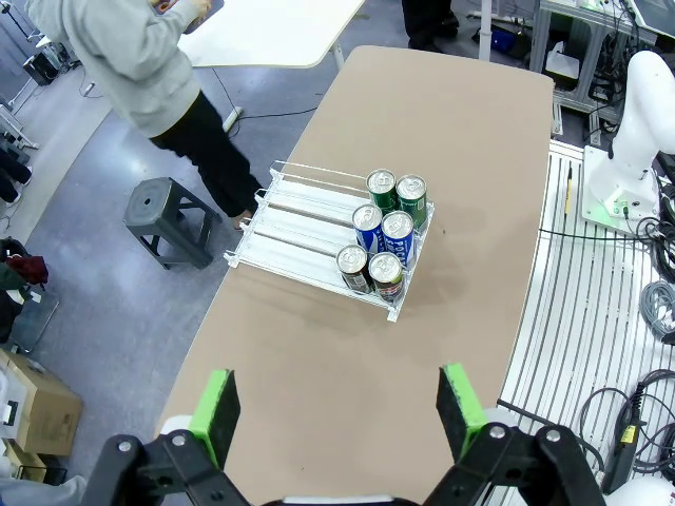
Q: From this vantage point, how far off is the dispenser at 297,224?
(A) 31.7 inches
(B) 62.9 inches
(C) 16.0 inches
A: A
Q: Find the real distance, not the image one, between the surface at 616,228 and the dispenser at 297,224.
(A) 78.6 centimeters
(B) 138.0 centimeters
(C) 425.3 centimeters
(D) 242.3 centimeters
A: A
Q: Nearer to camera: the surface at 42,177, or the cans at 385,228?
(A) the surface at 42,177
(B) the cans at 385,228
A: B
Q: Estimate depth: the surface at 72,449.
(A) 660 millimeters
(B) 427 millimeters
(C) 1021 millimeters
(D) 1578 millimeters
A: D
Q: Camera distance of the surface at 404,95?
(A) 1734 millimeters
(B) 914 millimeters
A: B
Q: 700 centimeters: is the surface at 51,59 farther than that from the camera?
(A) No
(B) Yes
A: A
